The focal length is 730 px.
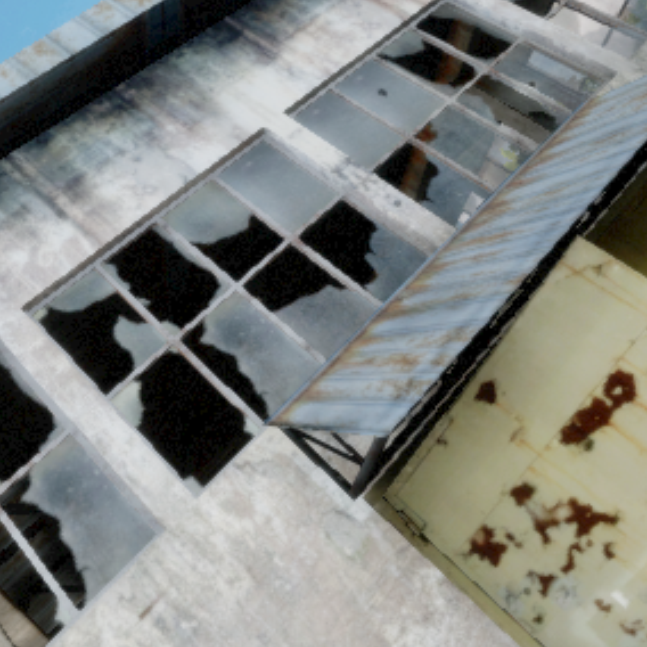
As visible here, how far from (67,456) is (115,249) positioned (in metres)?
7.68

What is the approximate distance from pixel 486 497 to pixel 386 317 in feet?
5.99

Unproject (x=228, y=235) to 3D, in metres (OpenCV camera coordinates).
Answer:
(-2.04, -1.92, 15.48)

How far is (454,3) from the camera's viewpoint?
35.5 ft

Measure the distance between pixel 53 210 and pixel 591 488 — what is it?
577 centimetres

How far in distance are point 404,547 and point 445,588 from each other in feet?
1.33

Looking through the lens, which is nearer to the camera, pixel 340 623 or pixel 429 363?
pixel 429 363

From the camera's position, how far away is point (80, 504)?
61.8 feet

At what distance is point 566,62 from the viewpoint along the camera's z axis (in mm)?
10447

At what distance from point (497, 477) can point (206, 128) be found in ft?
16.7

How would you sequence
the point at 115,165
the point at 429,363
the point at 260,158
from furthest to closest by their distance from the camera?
the point at 260,158 > the point at 115,165 > the point at 429,363

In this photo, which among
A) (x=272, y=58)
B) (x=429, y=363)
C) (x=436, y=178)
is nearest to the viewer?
(x=429, y=363)

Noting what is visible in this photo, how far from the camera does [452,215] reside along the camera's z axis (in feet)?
72.7

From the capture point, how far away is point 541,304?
5.91 metres

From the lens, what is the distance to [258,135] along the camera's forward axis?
8992 millimetres

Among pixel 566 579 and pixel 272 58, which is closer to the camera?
pixel 566 579

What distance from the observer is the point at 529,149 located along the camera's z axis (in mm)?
9507

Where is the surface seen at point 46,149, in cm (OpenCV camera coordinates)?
(-338, -212, 832)

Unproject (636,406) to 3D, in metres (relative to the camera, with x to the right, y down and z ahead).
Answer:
(2.11, 0.49, 5.82)

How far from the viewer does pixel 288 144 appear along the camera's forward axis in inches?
350

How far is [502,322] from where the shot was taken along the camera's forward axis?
26.0 ft

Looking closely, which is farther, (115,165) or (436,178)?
(436,178)

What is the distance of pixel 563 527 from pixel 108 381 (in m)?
10.8
